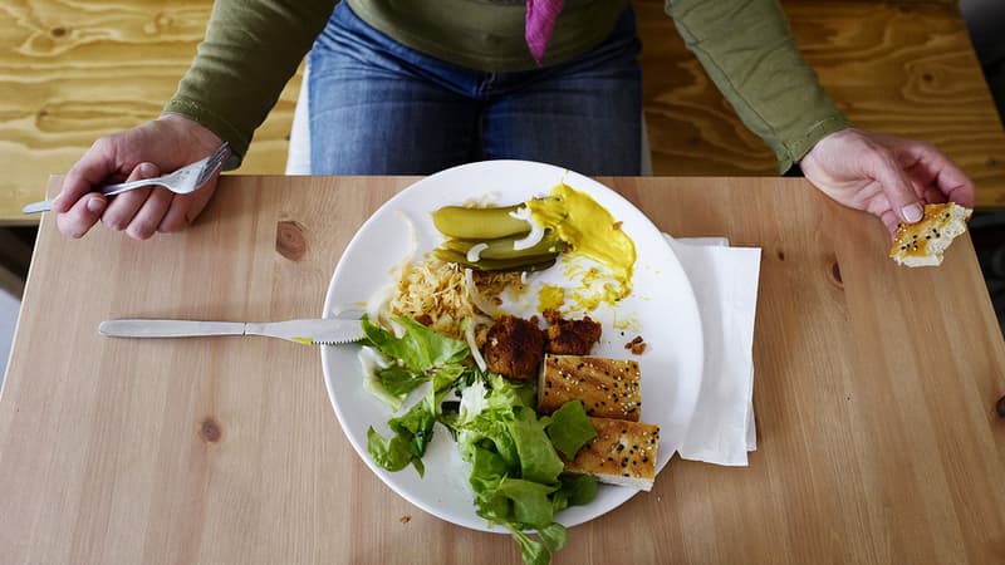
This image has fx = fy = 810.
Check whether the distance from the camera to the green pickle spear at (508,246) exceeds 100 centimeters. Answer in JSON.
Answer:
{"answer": false}
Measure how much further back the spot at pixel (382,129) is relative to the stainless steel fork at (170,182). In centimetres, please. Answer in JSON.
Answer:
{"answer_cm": 20.2}
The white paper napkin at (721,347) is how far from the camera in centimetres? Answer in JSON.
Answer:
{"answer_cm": 61.5}
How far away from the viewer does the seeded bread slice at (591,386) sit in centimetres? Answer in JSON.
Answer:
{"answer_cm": 57.4}
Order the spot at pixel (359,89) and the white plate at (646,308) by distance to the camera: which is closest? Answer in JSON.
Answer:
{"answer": "white plate at (646,308)"}
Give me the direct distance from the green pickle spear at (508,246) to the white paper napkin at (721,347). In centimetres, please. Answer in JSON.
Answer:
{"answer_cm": 18.1}
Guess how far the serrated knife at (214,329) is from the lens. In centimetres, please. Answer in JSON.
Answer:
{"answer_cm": 60.6}
